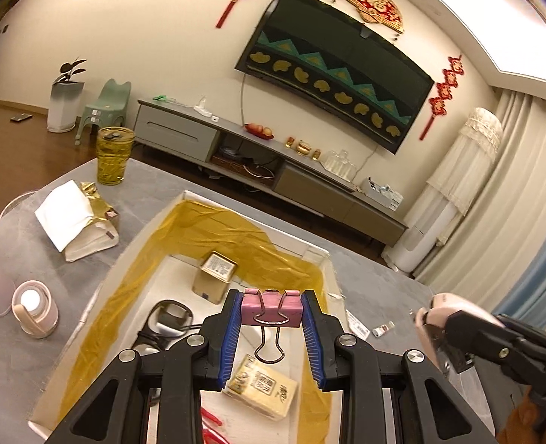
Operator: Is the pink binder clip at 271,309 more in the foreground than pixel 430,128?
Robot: Yes.
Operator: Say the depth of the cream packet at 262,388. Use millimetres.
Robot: 204 millimetres.
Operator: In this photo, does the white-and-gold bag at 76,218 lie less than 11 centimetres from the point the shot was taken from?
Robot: No.
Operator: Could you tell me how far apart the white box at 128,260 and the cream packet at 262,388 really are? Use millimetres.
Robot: 191 millimetres.
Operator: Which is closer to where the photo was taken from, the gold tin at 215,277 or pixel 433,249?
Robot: The gold tin at 215,277.
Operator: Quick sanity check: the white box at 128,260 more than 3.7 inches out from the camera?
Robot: Yes.
